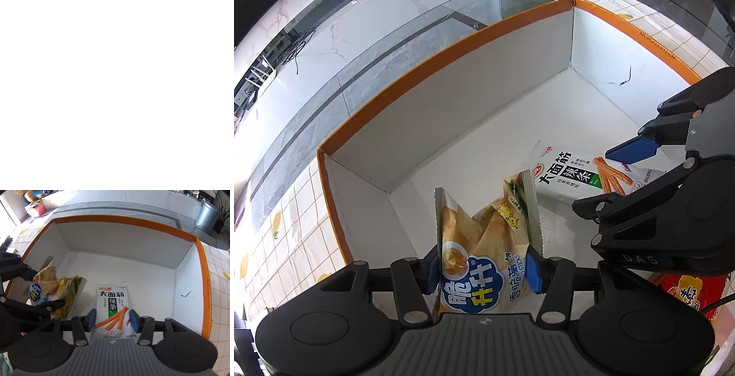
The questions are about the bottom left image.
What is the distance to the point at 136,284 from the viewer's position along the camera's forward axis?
0.222 metres

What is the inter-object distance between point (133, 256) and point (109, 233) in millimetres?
75

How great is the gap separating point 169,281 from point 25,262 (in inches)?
11.73

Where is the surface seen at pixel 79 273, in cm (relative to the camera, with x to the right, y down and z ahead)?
(-8.2, -3.1, 24.3)

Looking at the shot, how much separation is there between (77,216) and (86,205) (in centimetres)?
147.3

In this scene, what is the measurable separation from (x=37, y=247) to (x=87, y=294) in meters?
0.145

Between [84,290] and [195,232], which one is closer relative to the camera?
[84,290]

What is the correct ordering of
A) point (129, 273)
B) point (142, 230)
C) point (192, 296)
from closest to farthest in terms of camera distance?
1. point (192, 296)
2. point (142, 230)
3. point (129, 273)

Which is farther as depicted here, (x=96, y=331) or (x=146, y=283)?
(x=146, y=283)

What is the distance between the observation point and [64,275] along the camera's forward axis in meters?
0.244

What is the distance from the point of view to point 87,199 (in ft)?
3.757

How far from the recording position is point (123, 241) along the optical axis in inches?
7.88

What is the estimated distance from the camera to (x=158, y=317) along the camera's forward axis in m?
0.193

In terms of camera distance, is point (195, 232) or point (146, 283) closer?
point (146, 283)

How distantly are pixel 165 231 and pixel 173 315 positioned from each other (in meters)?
0.160

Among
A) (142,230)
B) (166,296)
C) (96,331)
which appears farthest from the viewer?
(166,296)

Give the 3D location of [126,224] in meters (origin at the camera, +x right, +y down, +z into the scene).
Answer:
(0.020, -0.104, 0.159)

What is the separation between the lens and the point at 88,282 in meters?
0.231

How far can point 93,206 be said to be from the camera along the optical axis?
1.127 metres

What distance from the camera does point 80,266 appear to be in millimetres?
250

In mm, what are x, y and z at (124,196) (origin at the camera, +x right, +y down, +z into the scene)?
(133, -1178, 1041)

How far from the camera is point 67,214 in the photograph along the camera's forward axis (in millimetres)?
1123

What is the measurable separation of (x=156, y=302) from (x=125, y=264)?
0.111 metres
